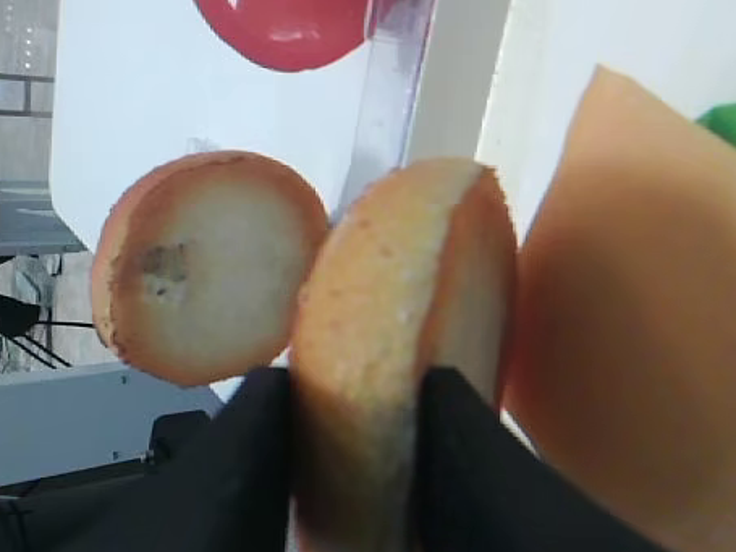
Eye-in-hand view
How far off is the surface at (649, 544) from whoever took this picture?
7.3 centimeters.
Compare the surface at (604, 204) with the surface at (270, 371): which one is closer to the camera?
The surface at (270, 371).
Tell me if the surface at (489, 62) is nearer to the camera than 10 centimeters. Answer yes or no.
No.
For the log: distance between the surface at (270, 371) and the surface at (649, 544)?
5.9 centimeters.
Find the real distance, not the image one, between the surface at (280, 222) and the surface at (143, 198).
5.6 centimeters.
I'm checking: the surface at (143, 198) further than 40 centimeters from the camera? Answer yes or no.
No.
Which has the larger depth value, the surface at (545, 20) or the surface at (280, 222)?
The surface at (280, 222).
What's the 3D distance the surface at (604, 204) to the surface at (545, 20)?
10.2 centimeters.
